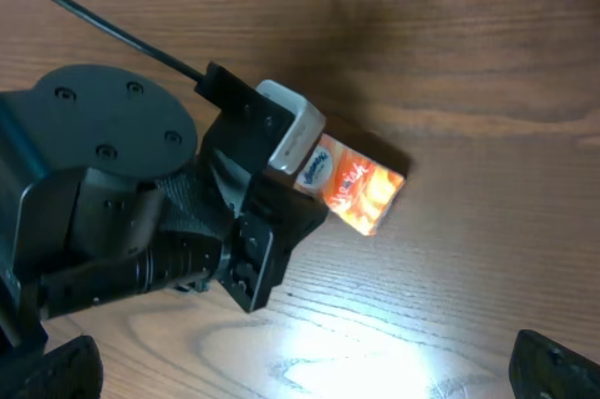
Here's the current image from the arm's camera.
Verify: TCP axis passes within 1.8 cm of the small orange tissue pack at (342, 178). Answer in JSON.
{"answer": false}
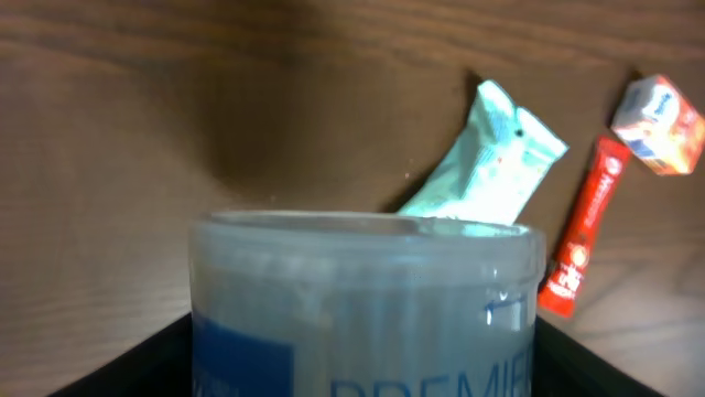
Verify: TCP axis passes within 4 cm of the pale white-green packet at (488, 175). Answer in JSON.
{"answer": false}
